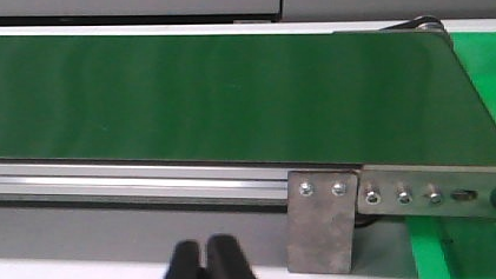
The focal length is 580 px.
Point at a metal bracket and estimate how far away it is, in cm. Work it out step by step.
Location: (321, 197)
Edge pixels: (289, 222), (354, 222)
Span in pixels = 354 - 289 = 65 px
Physical span ~ 3.3 cm
Distance from the camera = focal length * physical span / span in pixels = 580 * 3.3 / 65 = 29.4 cm
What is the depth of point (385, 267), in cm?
32.2
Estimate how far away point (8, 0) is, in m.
0.62
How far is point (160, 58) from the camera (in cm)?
39.2
